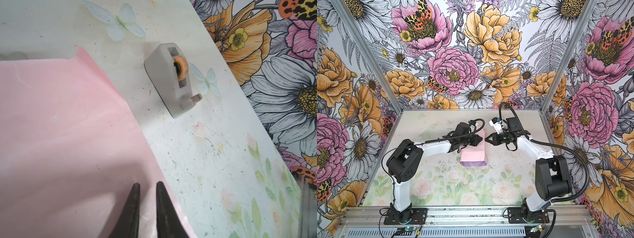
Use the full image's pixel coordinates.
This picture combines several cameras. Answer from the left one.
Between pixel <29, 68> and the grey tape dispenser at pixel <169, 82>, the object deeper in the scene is the grey tape dispenser at pixel <169, 82>.
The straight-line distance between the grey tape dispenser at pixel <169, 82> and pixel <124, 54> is 9.4 cm.
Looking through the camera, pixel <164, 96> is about 24.3 cm away.
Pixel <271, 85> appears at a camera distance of 46.8 cm.
